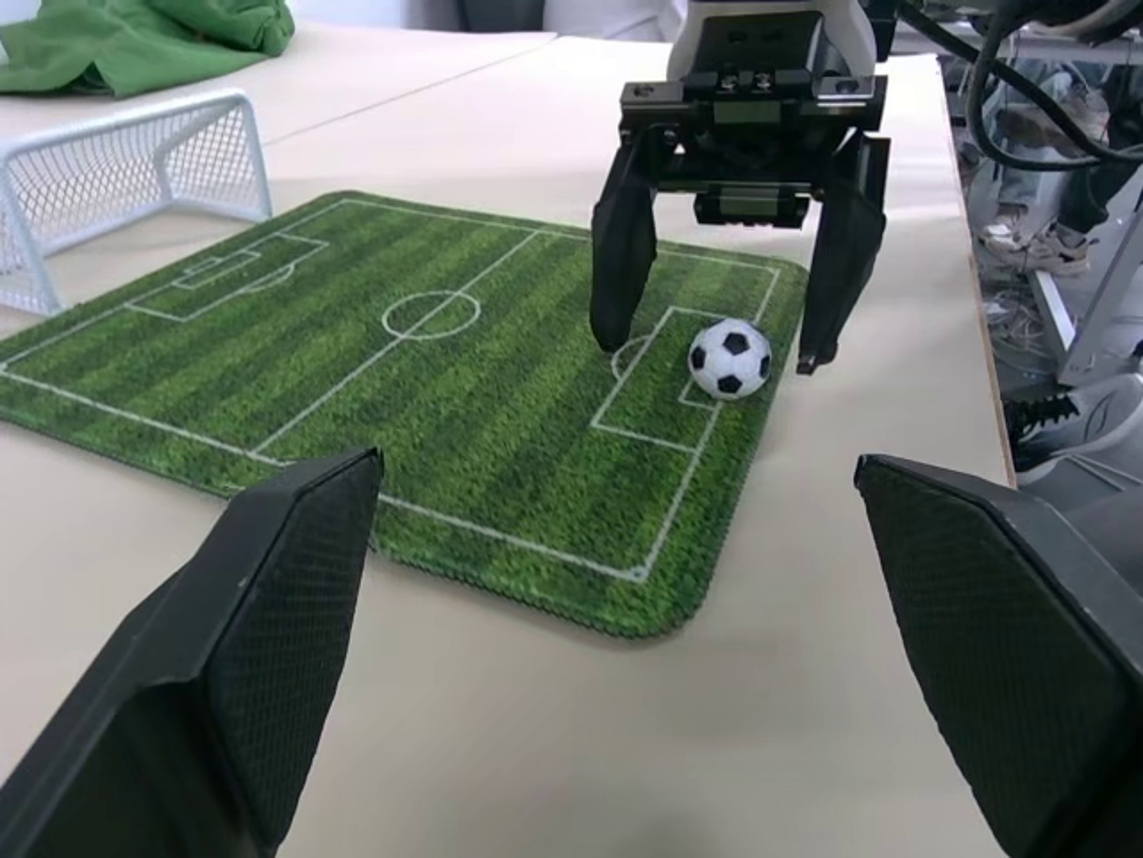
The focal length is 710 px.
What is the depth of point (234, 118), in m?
0.305
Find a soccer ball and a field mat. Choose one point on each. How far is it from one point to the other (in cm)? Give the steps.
Soccer ball: pixel (729, 356), depth ≈ 19.2 cm
Field mat: pixel (356, 392), depth ≈ 20.4 cm
Difference across the image ≈ 10.6 cm
Depth difference = 20.4 − 19.2 = 1.2 cm
Straight-line distance = √(difference across the image² + depth difference²) = √(10.6² + 1.2²) = 10.7 cm
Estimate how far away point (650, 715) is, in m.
0.123
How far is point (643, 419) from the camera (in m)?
0.192
